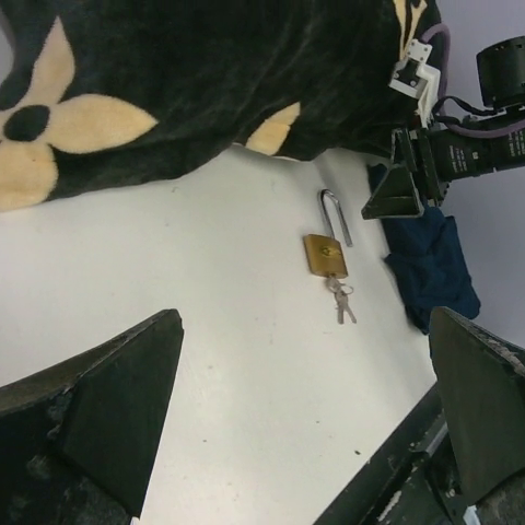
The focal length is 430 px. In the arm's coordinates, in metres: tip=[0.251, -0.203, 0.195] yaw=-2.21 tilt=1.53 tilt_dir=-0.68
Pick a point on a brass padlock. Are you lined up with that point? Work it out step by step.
Brass padlock: pixel (324, 251)
Spot straight below the gripper: (92, 425)
Offset right in the image ≈ 0.193 m
Offset up in the image ≈ 0.226 m
Image right, in the arm's axes = (cos(yaw), sin(yaw)) = (cos(-2.21), sin(-2.21)) = (-0.597, -0.803)
Image up, in the arm's axes = (-sin(yaw), cos(yaw)) = (0.803, -0.597)
Move = offset right · image right + offset up · image up = 0.193 · (-0.597, -0.803) + 0.226 · (0.803, -0.597) = (0.066, -0.290) m
Goal = tip + move = (0.251, -0.203) + (0.066, -0.290) = (0.317, -0.493) m
Distance to move = √(0.066² + (-0.290)²) = 0.297 m
Lined up (within 0.02 m)? 0.297 ≥ 0.02, so no
